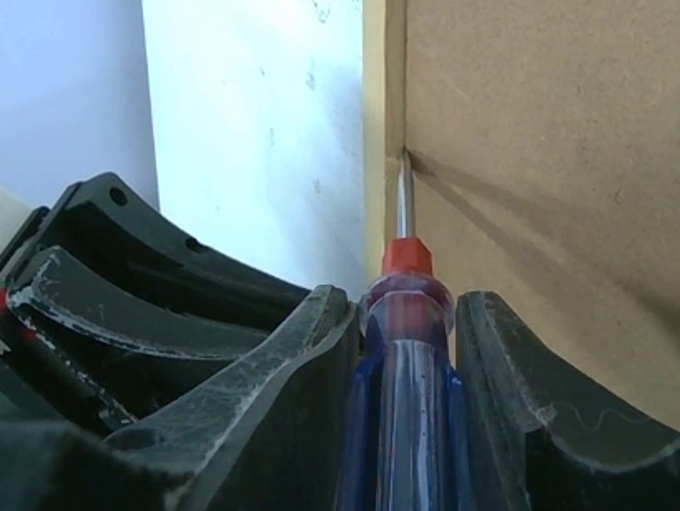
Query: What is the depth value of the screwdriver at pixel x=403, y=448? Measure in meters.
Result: 0.11 meters.
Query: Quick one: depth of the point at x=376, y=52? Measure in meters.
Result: 0.23 meters.
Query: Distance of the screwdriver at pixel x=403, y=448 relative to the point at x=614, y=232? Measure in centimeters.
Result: 8 centimeters.
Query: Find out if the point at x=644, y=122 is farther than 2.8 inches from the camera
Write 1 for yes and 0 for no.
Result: 1
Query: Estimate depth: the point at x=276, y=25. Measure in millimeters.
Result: 332 millimeters.
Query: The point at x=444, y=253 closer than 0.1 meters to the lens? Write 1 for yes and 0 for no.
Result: 0
